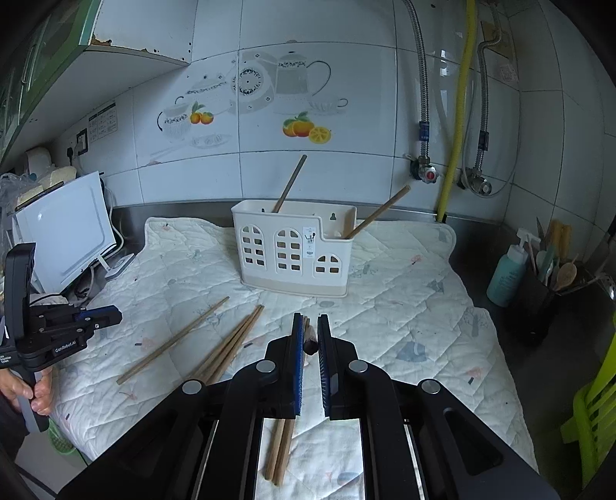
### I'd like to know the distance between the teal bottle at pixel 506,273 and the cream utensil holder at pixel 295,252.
41.0 centimeters.

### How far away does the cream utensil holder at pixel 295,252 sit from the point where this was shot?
36.7 centimeters.

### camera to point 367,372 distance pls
7.3 centimeters.

